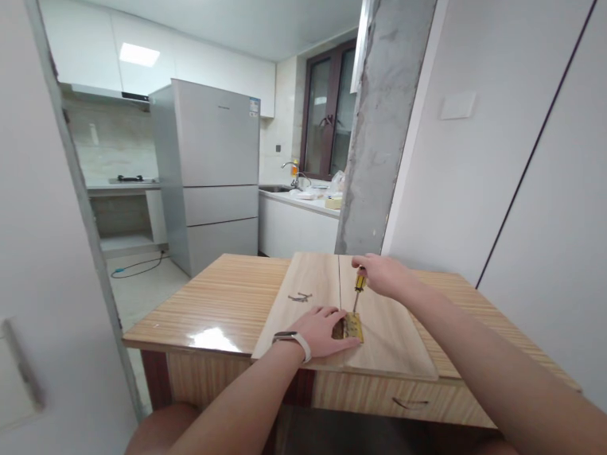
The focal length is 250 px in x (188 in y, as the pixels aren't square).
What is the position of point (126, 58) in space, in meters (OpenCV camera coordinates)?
(-1.735, -2.205, 2.395)

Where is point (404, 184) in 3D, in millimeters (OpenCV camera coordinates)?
(389, -220, 933)

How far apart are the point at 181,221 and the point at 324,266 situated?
133.3 cm

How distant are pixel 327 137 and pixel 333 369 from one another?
2.242 metres

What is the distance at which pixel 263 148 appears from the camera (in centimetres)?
285.8

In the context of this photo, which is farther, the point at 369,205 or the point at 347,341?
the point at 369,205

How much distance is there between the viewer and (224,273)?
81.0 centimetres

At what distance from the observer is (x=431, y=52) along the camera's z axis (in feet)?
2.422

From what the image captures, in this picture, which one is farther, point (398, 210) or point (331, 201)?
point (331, 201)

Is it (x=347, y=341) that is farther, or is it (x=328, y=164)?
(x=328, y=164)

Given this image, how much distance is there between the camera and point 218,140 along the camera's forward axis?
156.2 cm

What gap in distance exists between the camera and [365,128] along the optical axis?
3.159 feet

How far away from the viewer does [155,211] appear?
226.8 centimetres

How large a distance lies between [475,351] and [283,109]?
2765 millimetres

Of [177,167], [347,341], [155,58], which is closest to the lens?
[347,341]

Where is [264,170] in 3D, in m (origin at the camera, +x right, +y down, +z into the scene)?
(-0.459, -0.911, 2.948)

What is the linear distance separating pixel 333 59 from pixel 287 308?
2395mm

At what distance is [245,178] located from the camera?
1746mm

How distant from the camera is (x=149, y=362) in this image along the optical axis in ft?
1.926

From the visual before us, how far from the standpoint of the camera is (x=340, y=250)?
1.293m

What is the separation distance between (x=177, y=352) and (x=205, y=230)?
4.583 ft

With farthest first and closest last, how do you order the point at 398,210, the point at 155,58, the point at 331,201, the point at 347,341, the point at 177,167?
the point at 155,58 → the point at 177,167 → the point at 331,201 → the point at 398,210 → the point at 347,341

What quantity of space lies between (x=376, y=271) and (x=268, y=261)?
56.1 cm
